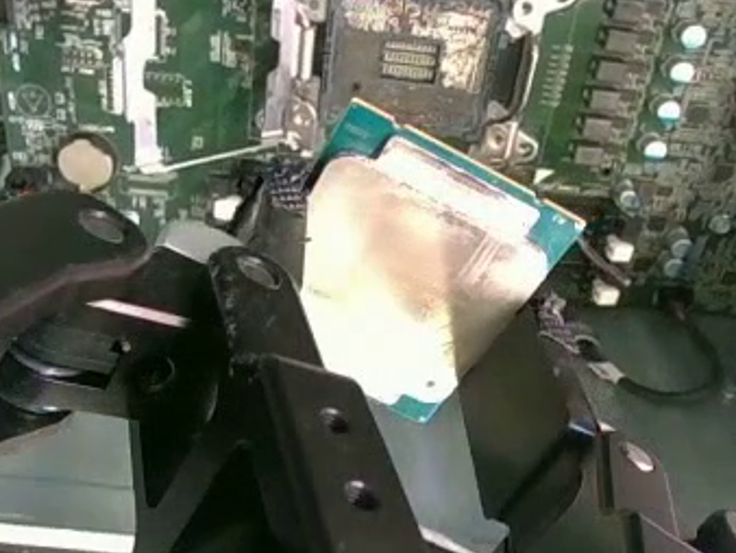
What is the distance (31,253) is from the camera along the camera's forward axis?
9.1 centimetres

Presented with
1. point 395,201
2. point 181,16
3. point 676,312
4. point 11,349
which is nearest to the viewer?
point 11,349

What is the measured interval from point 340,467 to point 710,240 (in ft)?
0.975

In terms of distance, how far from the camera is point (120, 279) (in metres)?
0.101

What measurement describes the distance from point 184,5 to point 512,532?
0.750 ft

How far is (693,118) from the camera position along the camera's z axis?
315mm

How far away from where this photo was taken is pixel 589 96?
1.007ft

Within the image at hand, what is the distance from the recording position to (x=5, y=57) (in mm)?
302

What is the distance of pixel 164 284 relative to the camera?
110mm

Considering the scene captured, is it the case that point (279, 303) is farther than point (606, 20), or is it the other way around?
point (606, 20)

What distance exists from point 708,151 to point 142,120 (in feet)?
0.660

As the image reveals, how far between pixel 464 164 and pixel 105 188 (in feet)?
0.730

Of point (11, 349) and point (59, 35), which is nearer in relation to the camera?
point (11, 349)

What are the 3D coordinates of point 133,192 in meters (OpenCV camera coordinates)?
(-0.089, -0.032, 0.330)

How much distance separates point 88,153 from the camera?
31.5 centimetres

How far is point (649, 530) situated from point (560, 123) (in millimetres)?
236

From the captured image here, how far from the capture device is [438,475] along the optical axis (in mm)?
267

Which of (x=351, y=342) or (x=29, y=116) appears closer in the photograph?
(x=351, y=342)

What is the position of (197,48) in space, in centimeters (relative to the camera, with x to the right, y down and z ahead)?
(-5.9, -7.8, 30.1)

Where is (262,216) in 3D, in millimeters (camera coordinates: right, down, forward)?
(-16, -9, 134)

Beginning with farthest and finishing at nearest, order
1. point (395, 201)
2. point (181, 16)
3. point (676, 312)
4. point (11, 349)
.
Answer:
point (676, 312) > point (181, 16) > point (395, 201) > point (11, 349)

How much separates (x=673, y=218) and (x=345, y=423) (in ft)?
0.917

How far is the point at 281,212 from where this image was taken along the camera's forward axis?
0.134m
